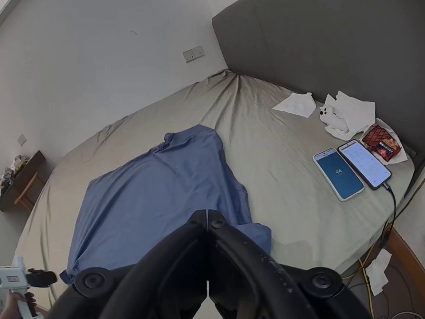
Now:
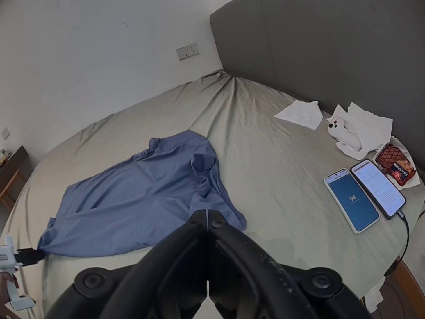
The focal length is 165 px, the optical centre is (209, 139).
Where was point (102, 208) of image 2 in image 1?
[125, 197]
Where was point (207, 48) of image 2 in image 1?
[211, 49]
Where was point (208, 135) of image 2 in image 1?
[215, 127]
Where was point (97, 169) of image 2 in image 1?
[118, 163]
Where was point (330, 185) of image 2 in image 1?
[318, 161]
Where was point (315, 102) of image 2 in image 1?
[309, 93]
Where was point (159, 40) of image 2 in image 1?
[166, 45]
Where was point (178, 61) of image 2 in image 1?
[185, 63]
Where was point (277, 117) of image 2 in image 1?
[275, 109]
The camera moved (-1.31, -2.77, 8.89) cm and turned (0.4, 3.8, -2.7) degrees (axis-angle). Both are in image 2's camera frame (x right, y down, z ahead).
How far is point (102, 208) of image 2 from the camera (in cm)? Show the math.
In image 1: (125, 197)
Lens distortion: too large to triangulate
Depth ~ 41.5 cm
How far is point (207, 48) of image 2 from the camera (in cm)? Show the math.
In image 1: (211, 49)
Lens distortion: too large to triangulate
Depth ~ 123.3 cm
